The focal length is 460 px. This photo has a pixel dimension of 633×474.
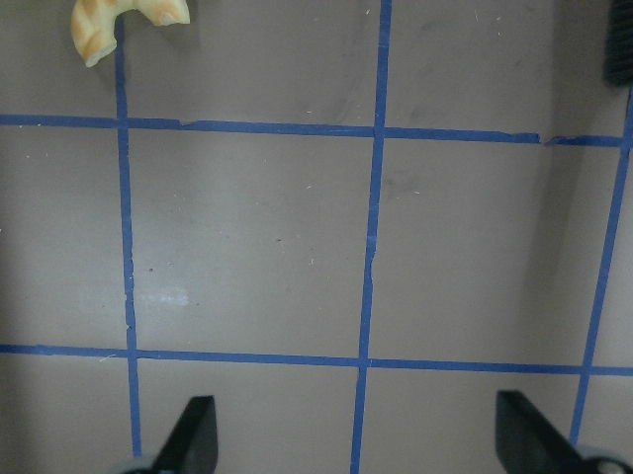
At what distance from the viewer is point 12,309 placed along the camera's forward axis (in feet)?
1.568

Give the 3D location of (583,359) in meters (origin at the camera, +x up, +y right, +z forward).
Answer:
(-0.129, 0.282, 0.487)

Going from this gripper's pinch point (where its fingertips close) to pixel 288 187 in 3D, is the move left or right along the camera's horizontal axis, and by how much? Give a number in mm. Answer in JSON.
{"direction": "left", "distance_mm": 41}

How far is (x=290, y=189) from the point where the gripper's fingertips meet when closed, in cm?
31.0

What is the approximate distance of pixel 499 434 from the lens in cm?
14.4

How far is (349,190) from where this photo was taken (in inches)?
17.67

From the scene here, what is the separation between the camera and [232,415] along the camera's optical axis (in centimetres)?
50.3

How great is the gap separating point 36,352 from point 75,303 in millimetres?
74

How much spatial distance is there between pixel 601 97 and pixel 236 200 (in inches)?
14.14

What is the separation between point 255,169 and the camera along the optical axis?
1.459ft

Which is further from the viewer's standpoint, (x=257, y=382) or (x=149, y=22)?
(x=257, y=382)

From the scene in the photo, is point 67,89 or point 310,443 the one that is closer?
point 67,89

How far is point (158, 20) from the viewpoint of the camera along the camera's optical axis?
0.398 m

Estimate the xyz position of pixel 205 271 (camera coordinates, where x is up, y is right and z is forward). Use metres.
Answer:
(-0.033, -0.115, 0.468)

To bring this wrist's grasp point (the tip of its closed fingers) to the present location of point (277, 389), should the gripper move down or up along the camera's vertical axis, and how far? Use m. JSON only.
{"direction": "down", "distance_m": 0.106}

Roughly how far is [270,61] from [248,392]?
13.39 inches

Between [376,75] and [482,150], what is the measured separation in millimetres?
124

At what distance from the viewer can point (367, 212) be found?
0.454m

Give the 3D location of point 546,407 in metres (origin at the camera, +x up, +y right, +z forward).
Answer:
(-0.184, 0.249, 0.499)

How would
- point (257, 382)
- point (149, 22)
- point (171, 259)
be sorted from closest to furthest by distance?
point (149, 22) < point (171, 259) < point (257, 382)

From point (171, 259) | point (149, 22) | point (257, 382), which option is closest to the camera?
point (149, 22)

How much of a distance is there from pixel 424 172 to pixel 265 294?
201mm

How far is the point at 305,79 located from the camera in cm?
42.6

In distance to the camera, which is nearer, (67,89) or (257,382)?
(67,89)

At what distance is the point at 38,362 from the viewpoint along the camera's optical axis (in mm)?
491

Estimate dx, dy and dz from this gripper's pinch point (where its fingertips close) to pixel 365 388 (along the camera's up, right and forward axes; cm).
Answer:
(-10.4, 3.9, 33.5)

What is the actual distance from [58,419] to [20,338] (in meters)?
0.101
